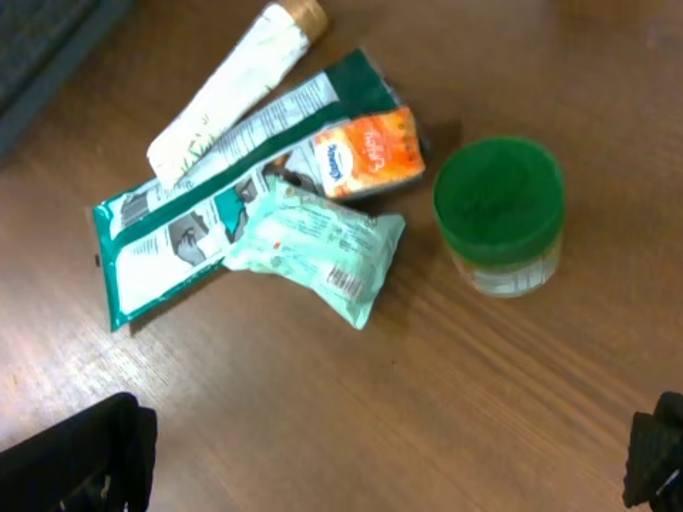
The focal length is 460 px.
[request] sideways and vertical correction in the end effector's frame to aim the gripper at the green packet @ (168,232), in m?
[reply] The alignment correction needed for the green packet @ (168,232) in the tool frame is 0.174 metres left and 0.076 metres down.
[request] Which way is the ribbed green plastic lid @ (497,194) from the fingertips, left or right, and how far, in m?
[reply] For the ribbed green plastic lid @ (497,194): 0.065 metres right.
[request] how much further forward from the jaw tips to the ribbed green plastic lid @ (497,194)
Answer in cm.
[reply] Around 15.6 centimetres forward.
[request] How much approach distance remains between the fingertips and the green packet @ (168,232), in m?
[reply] About 0.296 metres along the axis.
